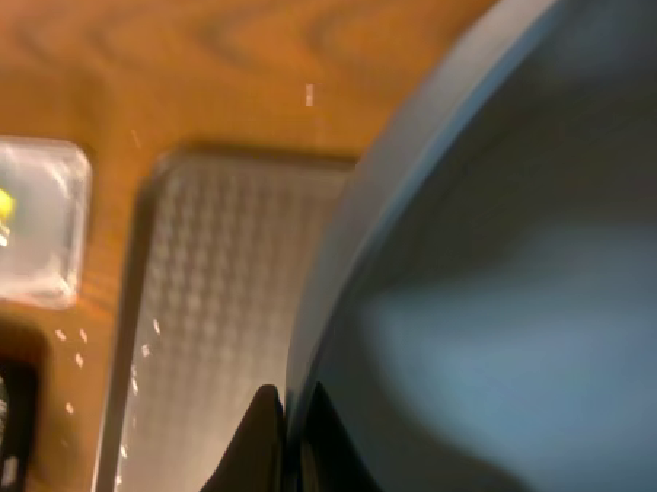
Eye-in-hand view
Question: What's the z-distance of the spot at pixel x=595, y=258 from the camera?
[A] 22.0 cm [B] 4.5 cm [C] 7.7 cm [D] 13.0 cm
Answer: D

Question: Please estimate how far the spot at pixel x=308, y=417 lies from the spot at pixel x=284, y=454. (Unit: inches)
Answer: 0.3 in.

